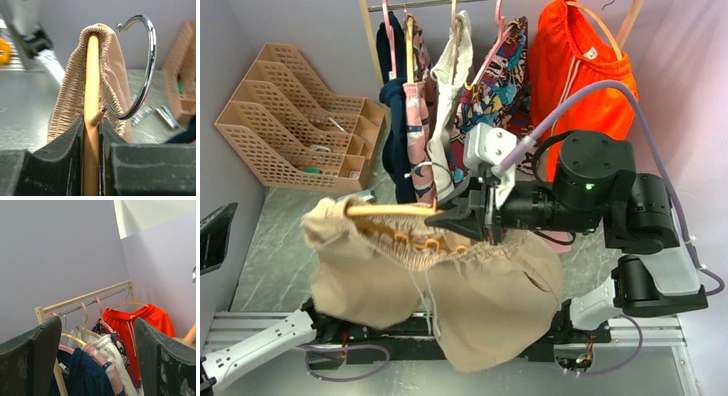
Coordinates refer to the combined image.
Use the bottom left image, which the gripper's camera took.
In this photo, of the spot at column 157, row 295 and the clothes rail seen at column 95, row 298, the more distant one is the spot at column 157, row 295.
Measured from the camera, the spot at column 185, row 231 is 87.1 centimeters away.
From the viewpoint of this photo, the spot at column 90, row 211 is 102.5 centimeters away.
From the lens, the spot at column 123, row 230 is about 117.7 centimeters away.
Looking through the camera, the spot at column 68, row 292 is about 91.3 centimeters away.
The estimated depth of the spot at column 179, row 265 from the camera is 93.2 centimeters.
The z-distance from the camera to the spot at column 162, row 296 is 105.8 centimeters.
